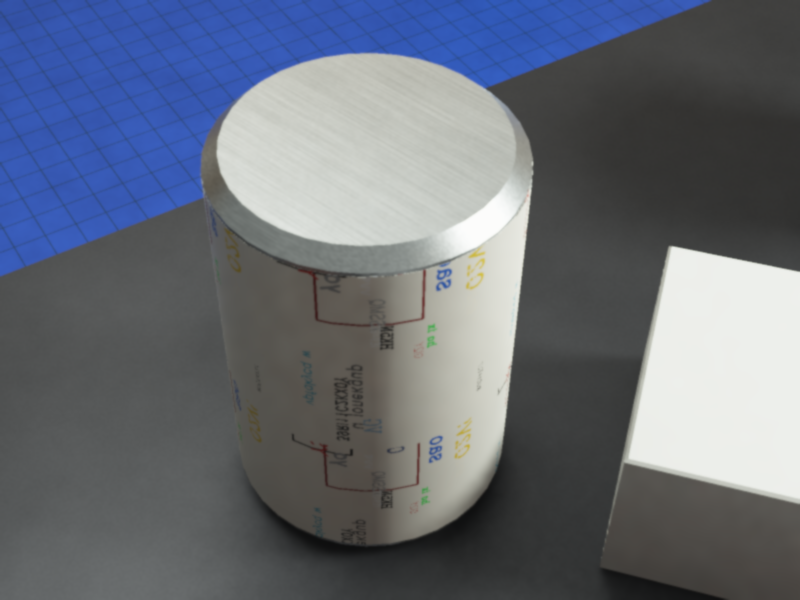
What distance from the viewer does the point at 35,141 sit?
1542mm

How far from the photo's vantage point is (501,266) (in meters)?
0.27

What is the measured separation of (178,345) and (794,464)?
0.18 meters

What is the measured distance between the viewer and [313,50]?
1678 millimetres

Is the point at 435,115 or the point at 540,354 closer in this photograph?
the point at 435,115

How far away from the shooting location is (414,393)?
28.4cm

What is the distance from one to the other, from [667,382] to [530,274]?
3.94 inches

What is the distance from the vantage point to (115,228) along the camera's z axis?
1.44 meters

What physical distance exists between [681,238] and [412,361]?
0.17 m

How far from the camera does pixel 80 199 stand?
4.823 feet

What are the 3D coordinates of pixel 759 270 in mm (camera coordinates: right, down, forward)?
(97, -8, 337)

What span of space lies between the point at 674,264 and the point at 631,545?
0.08 meters

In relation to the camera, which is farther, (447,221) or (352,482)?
(352,482)

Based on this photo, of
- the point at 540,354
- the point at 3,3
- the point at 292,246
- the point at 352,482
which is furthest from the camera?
the point at 3,3

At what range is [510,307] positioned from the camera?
0.29 meters

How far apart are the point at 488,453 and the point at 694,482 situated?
0.188 feet

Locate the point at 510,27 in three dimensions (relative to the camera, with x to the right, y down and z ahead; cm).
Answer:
(15.2, -37.5, 171.8)

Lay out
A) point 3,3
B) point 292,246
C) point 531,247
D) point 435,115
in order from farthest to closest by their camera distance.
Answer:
point 3,3 > point 531,247 > point 435,115 > point 292,246

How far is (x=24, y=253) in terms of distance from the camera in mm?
1407

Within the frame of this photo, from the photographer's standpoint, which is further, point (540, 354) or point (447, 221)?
point (540, 354)

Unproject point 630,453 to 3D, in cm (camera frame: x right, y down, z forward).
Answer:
(5.4, 3.6, 29.5)

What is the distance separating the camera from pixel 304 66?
11.60 inches

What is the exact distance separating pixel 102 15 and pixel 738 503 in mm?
1582
